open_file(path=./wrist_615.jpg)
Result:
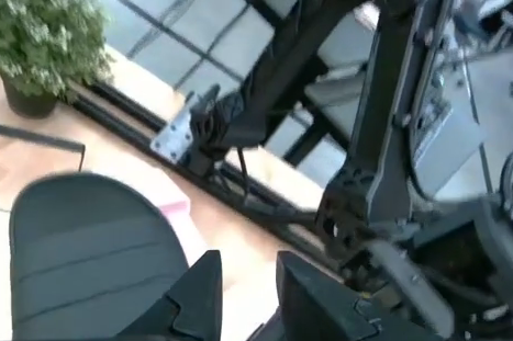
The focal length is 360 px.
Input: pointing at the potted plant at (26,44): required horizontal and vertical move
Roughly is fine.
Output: 221mm to the left and 85mm up should do it.
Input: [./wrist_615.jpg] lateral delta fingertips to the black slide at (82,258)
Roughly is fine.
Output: About 83mm to the left, I think.
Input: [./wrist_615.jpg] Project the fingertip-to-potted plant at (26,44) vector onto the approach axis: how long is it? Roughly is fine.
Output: About 326mm, forward only.
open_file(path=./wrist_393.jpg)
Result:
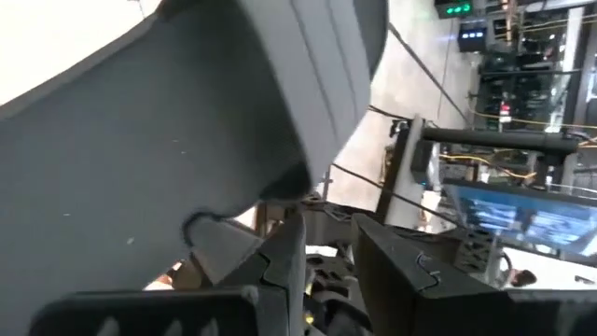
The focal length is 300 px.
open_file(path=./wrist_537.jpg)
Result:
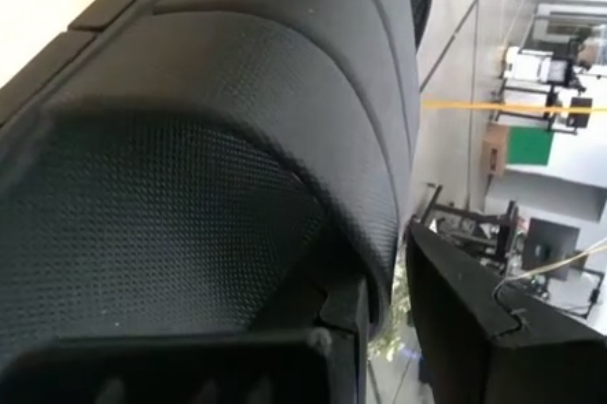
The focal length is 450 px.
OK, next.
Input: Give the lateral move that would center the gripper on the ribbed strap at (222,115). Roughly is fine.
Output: From here, 31mm to the left.
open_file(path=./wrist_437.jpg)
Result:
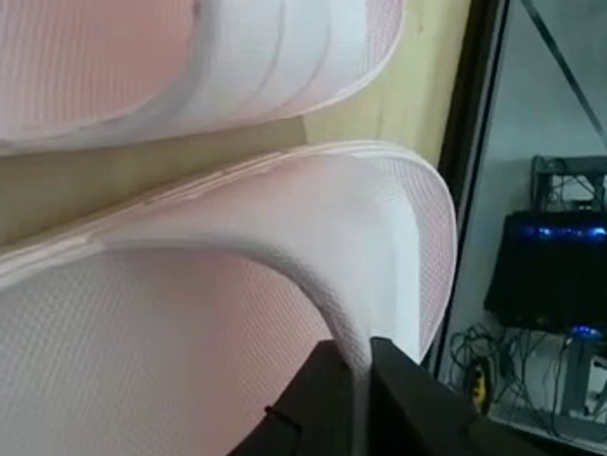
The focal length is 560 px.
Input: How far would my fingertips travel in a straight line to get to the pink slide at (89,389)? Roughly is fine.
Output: Estimated at 68mm.
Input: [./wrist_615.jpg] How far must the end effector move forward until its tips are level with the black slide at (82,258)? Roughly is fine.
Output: Looks like 73mm.
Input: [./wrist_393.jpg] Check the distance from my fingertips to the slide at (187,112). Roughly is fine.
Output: Close to 70mm.
